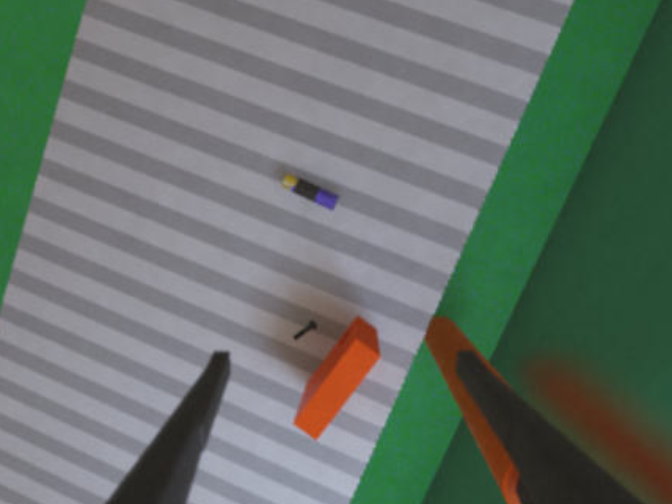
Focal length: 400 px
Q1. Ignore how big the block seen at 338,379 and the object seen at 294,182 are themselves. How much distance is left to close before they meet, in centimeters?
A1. 13 centimetres

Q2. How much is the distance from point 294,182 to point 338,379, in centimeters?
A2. 22 centimetres

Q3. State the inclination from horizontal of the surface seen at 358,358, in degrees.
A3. 0°

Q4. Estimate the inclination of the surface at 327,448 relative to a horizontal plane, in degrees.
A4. 0°

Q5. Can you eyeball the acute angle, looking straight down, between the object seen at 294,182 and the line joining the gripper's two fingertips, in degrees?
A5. 25°

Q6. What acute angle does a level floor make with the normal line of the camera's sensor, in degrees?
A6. 84°

